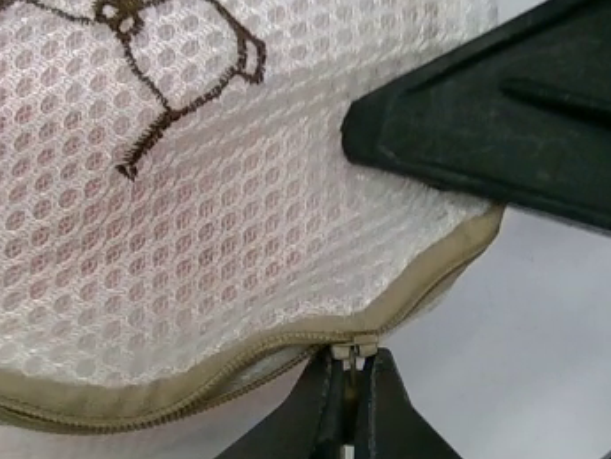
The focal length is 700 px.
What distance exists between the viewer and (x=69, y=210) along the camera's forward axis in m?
0.131

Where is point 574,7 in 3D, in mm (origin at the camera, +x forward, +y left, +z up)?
(139, -55, 45)

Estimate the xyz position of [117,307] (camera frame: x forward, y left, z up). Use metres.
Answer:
(0.132, 0.034, -0.015)

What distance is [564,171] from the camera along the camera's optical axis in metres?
0.142

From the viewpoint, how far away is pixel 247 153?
0.141 metres

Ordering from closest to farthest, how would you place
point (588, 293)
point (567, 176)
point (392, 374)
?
point (392, 374) → point (567, 176) → point (588, 293)

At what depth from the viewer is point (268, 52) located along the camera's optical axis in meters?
0.143

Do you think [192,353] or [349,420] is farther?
[192,353]

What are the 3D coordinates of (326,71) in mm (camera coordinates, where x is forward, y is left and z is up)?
(149, -5, 33)

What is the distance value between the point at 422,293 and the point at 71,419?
72 millimetres

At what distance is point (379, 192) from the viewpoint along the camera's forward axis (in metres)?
0.151

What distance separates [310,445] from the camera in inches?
3.53

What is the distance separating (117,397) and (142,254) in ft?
0.088

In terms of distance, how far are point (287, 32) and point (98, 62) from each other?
0.122 ft

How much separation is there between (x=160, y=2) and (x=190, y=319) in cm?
6.0

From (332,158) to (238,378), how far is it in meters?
0.050

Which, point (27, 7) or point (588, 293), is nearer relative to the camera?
point (27, 7)

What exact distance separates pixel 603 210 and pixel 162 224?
0.088 m

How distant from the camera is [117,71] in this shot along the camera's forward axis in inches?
5.29

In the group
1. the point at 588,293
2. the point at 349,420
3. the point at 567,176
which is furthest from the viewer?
the point at 588,293

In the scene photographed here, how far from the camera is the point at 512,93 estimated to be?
5.61 inches

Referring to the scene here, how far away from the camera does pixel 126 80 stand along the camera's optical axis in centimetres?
13.5
